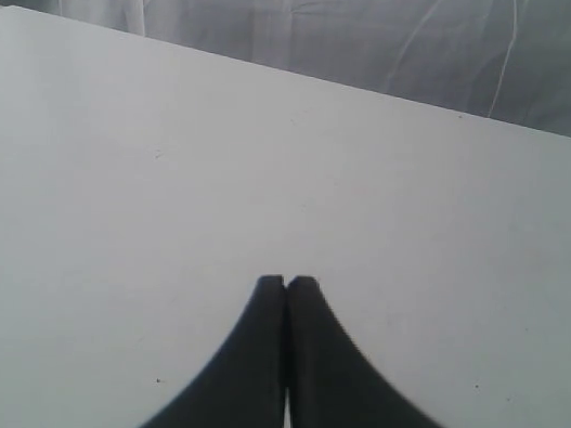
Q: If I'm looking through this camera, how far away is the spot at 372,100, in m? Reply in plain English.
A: The scene depth at the spot at 372,100 is 0.669 m.
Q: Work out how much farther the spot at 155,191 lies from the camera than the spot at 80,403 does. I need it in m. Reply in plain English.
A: The spot at 155,191 is more remote from the camera than the spot at 80,403 by 0.157 m.
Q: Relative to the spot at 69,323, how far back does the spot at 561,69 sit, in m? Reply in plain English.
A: The spot at 561,69 is more remote from the camera than the spot at 69,323 by 0.388 m.
